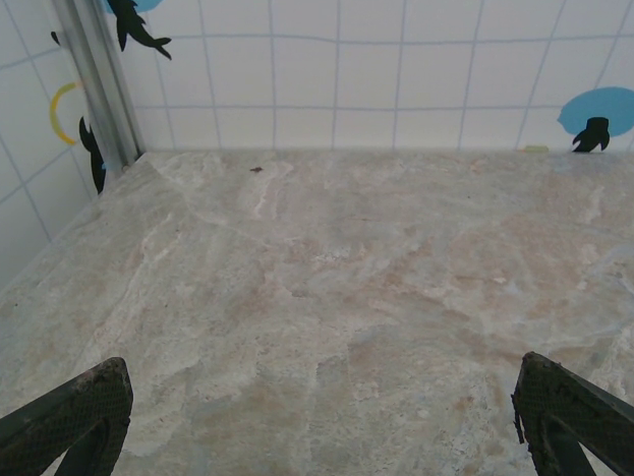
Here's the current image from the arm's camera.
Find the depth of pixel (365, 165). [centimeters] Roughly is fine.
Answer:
Roughly 43 centimeters.
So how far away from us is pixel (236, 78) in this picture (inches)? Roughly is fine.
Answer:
Somewhere near 18 inches.
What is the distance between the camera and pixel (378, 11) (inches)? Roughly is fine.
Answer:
The camera is 16 inches from pixel (378, 11).
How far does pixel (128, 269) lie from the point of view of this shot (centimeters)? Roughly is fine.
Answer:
Pixel (128, 269) sits about 30 centimeters away.
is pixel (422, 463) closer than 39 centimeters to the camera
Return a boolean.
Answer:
True
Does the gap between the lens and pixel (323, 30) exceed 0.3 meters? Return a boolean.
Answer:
True
